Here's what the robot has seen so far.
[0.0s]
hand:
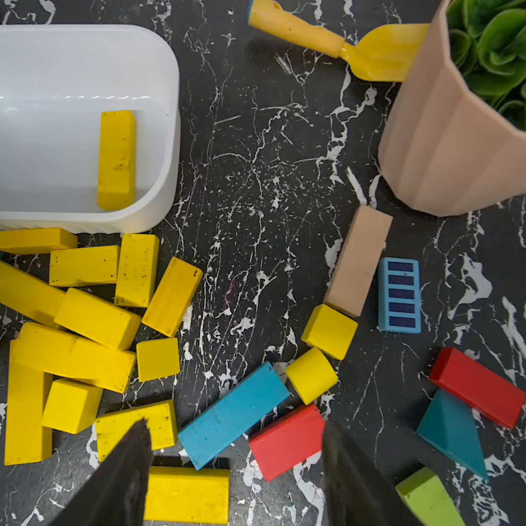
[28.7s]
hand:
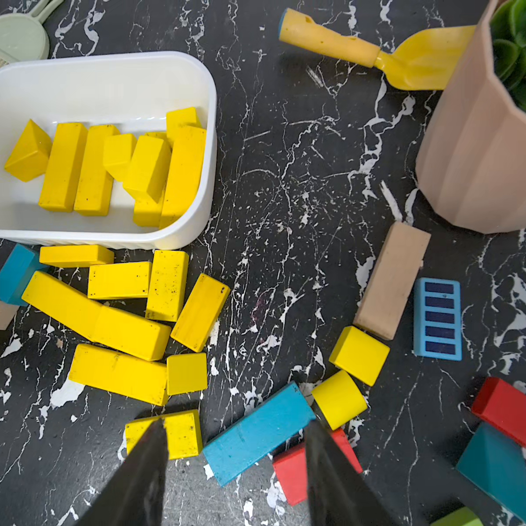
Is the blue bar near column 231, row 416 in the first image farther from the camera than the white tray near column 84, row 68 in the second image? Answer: No.
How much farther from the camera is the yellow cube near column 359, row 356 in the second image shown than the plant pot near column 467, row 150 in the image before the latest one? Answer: 3.7 centimeters.
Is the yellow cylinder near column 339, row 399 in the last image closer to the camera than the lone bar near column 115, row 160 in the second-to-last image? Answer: Yes.
